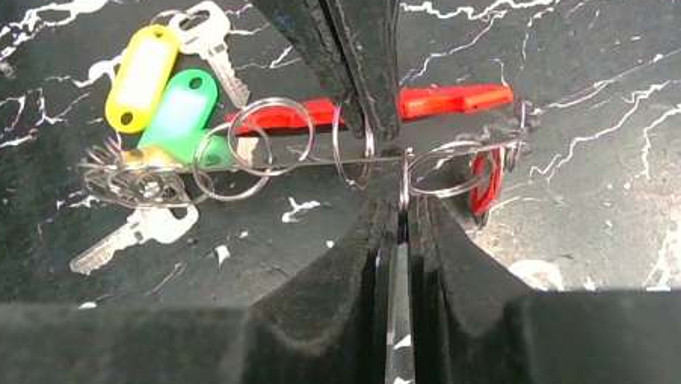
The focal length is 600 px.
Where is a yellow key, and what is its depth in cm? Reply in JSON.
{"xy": [139, 82], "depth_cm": 24.9}
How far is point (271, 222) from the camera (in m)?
0.24
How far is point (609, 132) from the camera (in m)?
0.25
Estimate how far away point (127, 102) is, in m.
0.25
